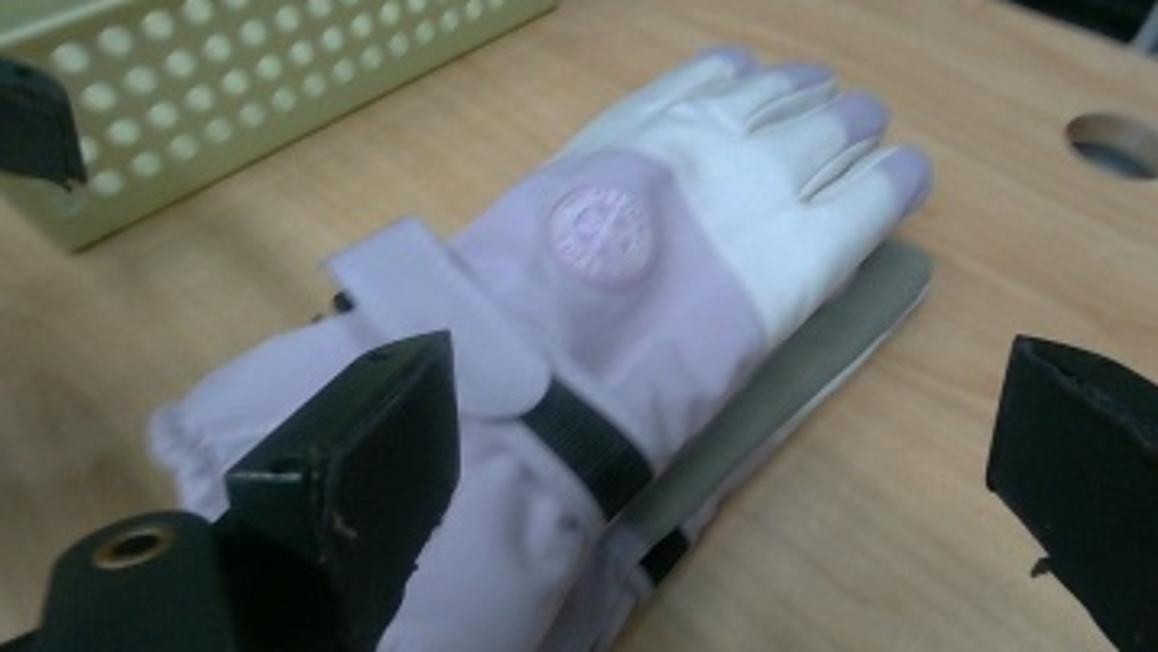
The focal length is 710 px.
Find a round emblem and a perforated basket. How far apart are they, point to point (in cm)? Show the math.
Round emblem: pixel (601, 222), depth ≈ 18.4 cm
Perforated basket: pixel (209, 50), depth ≈ 27.0 cm
Offset across the image ≈ 17.8 cm
Depth offset = 27.0 - 18.4 = 8.6 cm
Distance = sqrt(offset across the image^2 + depth offset^2) = sqrt(17.8^2 + 8.6^2) = 19.8 cm
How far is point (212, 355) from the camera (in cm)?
25.0
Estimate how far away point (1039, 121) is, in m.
0.337
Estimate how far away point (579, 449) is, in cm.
15.2
